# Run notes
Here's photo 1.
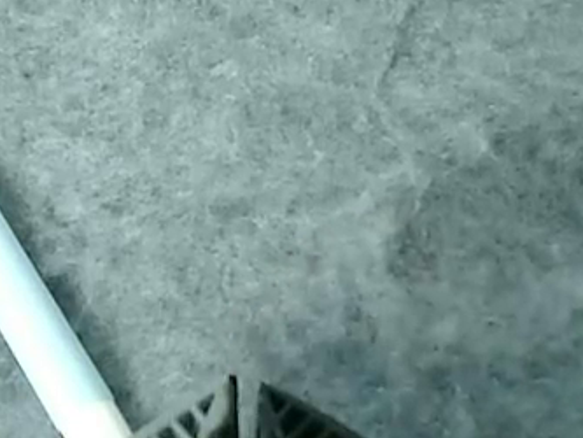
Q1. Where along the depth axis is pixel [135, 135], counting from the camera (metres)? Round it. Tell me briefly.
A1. The camera is 0.19 meters from pixel [135, 135].

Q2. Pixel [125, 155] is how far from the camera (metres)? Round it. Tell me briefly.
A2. About 0.19 meters from the camera.

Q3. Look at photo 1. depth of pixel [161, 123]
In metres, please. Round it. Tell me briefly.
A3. That's 0.19 meters.

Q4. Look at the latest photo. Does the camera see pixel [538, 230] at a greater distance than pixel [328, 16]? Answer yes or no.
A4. no

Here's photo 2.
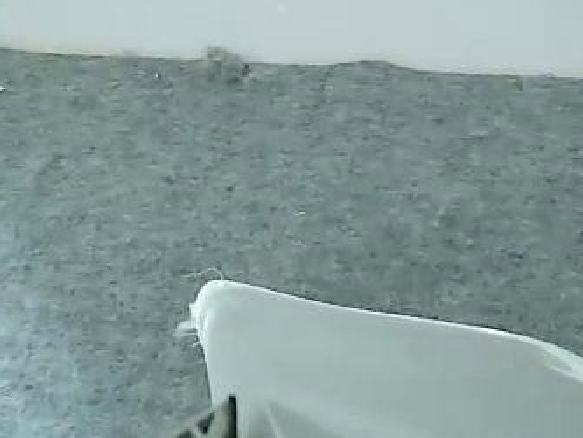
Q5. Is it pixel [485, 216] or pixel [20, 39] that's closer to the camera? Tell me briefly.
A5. Pixel [485, 216] is in front.

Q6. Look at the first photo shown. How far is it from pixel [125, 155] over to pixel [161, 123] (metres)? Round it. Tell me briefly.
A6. About 0.01 meters apart.

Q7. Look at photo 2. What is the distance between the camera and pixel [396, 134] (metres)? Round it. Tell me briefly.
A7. Approximately 0.46 meters.

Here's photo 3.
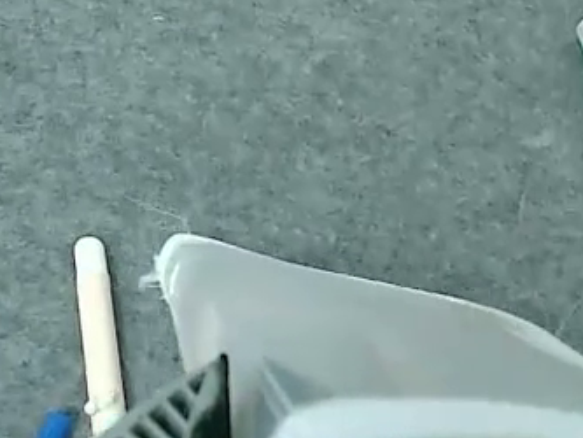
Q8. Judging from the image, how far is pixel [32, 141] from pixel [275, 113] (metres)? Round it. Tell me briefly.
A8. That's roughly 0.11 meters.

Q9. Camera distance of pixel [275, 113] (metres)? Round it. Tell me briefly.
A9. The depth is 0.39 meters.

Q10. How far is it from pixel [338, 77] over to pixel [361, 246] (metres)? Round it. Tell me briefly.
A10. Around 0.09 meters, point to point.

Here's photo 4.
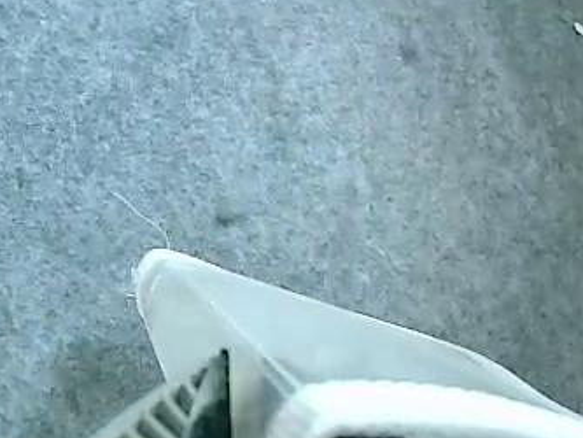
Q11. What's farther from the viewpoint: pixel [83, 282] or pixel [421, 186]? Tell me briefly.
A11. pixel [421, 186]

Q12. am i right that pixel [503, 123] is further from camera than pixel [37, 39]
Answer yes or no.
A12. yes

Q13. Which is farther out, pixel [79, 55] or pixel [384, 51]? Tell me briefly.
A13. Pixel [384, 51].

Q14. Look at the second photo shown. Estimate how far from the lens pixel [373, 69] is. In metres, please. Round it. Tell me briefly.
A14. The depth is 0.50 meters.

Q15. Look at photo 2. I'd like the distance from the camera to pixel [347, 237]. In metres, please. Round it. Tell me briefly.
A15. That's 0.40 meters.

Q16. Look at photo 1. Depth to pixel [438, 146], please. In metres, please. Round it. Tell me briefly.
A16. It's 0.18 meters away.

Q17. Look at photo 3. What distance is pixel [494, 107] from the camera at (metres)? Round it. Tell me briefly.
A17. I'd estimate 0.41 meters.

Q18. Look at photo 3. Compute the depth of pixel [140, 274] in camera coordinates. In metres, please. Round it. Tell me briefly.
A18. Maybe 0.34 meters.

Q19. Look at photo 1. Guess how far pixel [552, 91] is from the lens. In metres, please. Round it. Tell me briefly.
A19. Roughly 0.18 meters.

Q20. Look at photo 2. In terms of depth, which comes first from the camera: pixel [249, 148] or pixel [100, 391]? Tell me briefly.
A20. That would be pixel [100, 391].

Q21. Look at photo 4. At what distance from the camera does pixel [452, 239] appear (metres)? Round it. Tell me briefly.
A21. I'd say 0.37 meters.

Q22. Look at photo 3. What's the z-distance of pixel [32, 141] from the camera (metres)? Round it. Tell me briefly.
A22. 0.36 meters, roughly.

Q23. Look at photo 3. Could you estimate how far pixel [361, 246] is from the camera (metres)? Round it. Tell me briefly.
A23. Around 0.36 meters.

